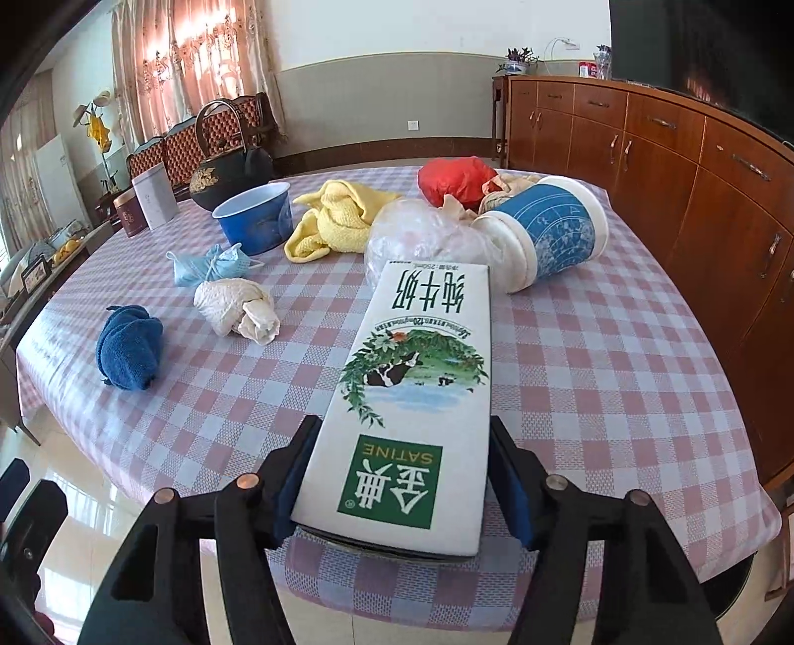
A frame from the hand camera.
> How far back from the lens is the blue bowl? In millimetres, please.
Somewhere near 240 millimetres.
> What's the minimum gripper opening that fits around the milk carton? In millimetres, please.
About 52 millimetres across.
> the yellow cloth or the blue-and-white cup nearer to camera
The blue-and-white cup, by the look of it.
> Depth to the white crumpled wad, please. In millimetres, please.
165 millimetres, roughly.
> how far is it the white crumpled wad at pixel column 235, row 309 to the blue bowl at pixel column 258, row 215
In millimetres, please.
That's roughly 126 millimetres.
